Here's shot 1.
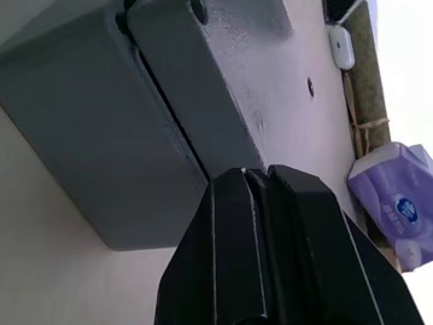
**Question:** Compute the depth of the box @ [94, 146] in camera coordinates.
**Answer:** I'd estimate 10.4 cm.

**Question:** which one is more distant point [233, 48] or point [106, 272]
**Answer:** Looks like point [106, 272].

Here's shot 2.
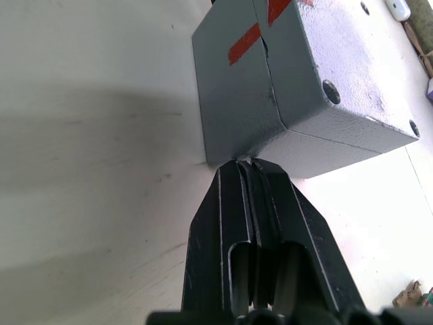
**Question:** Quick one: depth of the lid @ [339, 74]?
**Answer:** 8.4 cm or so.

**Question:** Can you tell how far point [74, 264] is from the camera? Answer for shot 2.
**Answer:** 7.6 cm from the camera.

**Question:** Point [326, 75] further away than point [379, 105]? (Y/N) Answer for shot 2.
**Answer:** N

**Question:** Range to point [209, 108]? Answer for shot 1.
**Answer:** It's about 9.6 cm away.

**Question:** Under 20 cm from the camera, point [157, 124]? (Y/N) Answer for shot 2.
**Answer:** Y

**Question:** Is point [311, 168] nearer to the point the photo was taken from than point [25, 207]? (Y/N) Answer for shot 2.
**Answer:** N

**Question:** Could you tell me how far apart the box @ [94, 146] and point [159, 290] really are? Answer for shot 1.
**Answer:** 4.7 cm

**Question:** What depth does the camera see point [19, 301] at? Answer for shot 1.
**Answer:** It's about 9.7 cm away.

